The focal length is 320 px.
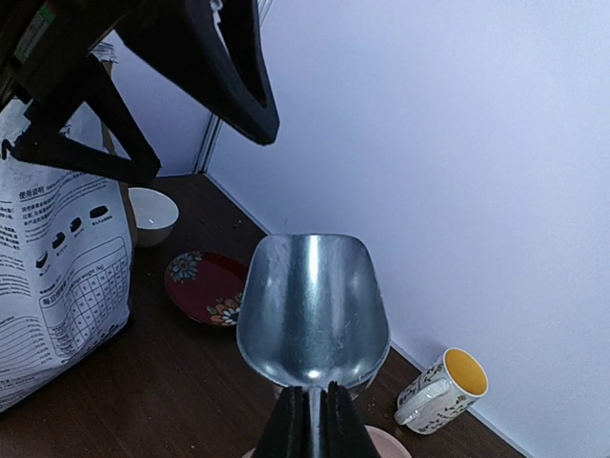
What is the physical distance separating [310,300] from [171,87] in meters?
0.68

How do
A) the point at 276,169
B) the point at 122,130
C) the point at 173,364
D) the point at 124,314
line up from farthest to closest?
the point at 276,169, the point at 173,364, the point at 124,314, the point at 122,130

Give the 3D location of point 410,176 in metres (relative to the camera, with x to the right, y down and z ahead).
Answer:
(0.172, -0.085, 0.531)

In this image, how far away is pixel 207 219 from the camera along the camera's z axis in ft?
2.10

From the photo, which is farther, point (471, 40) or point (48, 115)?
point (471, 40)

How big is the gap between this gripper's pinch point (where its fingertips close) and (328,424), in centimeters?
2.1

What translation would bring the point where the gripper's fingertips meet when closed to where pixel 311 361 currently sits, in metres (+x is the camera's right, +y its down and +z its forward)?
(-0.001, -0.004, 0.022)

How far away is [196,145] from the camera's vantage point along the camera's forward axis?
79.0 centimetres

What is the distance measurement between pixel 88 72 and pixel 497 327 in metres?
0.61

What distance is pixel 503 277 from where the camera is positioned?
0.46m

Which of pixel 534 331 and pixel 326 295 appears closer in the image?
pixel 326 295

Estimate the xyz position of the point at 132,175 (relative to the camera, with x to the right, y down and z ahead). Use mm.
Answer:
(-87, -26, 142)

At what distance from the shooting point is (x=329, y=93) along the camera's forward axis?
1.954ft

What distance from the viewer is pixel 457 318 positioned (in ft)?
1.68

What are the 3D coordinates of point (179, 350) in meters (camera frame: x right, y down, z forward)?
(-0.166, 0.158, 0.371)

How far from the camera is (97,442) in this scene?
0.23 m

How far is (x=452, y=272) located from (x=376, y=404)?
24.9 cm

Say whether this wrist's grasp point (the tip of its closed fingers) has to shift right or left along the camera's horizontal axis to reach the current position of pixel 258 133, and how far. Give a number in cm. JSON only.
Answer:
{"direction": "left", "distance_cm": 2.0}

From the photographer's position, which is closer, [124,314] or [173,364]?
[124,314]

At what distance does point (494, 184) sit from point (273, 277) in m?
0.45

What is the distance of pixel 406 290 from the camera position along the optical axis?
1.843ft

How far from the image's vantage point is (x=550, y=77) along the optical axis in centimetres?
36.8

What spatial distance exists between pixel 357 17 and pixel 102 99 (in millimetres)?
566

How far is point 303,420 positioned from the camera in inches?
3.00

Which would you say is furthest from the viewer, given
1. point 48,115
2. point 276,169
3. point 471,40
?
point 276,169

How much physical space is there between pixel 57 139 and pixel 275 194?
601mm

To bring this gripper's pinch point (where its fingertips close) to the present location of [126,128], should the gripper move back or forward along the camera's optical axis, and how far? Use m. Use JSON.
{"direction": "forward", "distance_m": 0.048}
